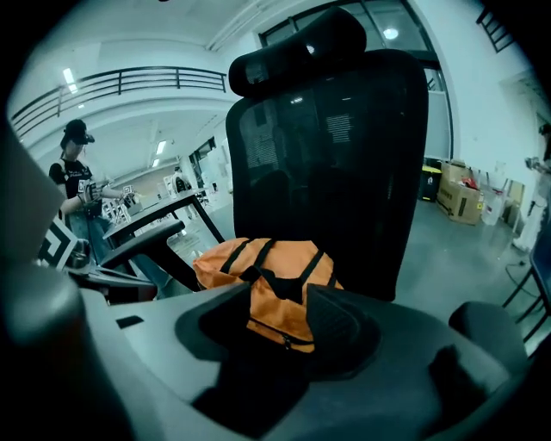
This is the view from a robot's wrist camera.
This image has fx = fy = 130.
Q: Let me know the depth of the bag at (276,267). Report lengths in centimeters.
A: The bag at (276,267) sits about 17.6 cm away.
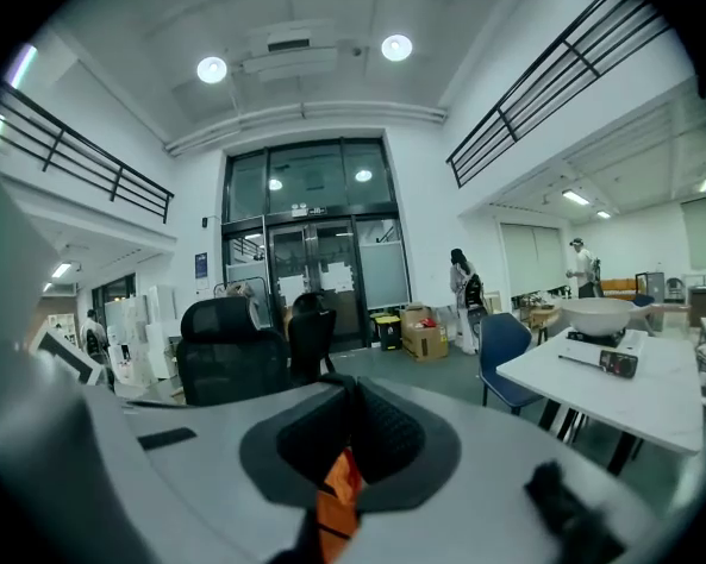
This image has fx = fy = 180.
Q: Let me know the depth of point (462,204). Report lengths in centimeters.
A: Point (462,204) sits about 304.9 cm away.
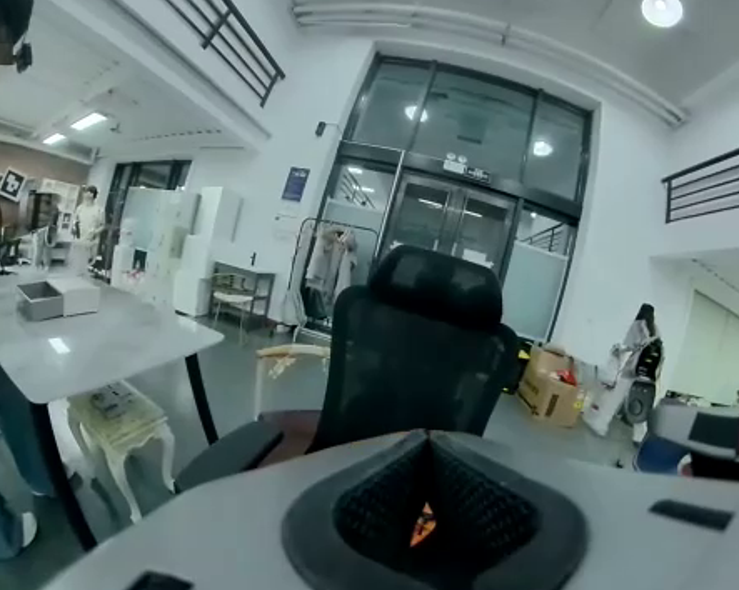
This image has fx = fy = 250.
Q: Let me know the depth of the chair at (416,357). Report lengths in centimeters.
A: The chair at (416,357) sits about 63.9 cm away.
